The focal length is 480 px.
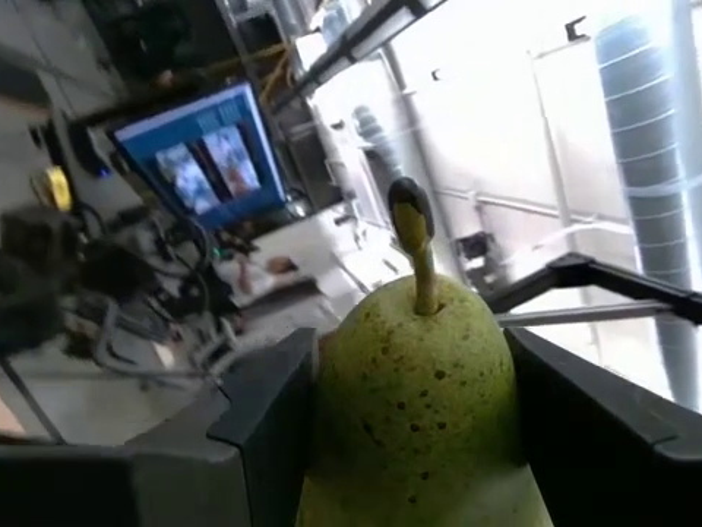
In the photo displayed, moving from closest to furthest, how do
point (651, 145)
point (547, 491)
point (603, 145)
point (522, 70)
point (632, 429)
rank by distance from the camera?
point (632, 429) < point (547, 491) < point (651, 145) < point (603, 145) < point (522, 70)

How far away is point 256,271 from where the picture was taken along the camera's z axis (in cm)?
482.0

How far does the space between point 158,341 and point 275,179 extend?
0.703 meters

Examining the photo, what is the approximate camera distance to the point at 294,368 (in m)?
0.083

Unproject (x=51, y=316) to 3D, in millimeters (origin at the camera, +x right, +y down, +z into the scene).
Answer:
(-249, 44, 397)

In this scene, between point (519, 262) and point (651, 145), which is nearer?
point (651, 145)

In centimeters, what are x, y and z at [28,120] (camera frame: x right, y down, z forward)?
(-244.6, -108.2, 362.9)

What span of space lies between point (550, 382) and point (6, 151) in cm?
390.4

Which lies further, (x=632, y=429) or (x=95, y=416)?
(x=95, y=416)

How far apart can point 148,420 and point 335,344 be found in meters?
3.887

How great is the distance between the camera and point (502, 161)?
339.5 centimetres

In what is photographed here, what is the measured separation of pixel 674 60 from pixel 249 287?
3928 millimetres

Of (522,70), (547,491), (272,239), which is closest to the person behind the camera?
(547,491)

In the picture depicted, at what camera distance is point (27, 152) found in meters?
3.396

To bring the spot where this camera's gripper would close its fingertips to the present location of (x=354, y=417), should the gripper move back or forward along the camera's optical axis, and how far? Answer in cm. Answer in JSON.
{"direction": "back", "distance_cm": 2.8}

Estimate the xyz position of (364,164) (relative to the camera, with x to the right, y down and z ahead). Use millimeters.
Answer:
(149, -1035, 4987)

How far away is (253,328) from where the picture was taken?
484.7cm

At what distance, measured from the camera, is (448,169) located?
13.703 ft

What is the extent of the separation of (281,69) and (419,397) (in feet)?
18.770

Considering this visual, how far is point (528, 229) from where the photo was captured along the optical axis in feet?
11.271

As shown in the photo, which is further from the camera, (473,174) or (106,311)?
(473,174)

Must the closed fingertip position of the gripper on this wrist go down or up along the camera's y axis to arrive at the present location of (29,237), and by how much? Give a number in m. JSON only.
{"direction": "up", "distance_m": 0.042}

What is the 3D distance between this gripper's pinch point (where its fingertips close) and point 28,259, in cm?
42.5

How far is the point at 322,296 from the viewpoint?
5637 millimetres

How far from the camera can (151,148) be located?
1.383 meters

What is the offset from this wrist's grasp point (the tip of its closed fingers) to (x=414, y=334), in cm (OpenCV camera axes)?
(-0.2, -0.8, -2.6)

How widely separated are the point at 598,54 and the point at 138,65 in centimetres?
511.8
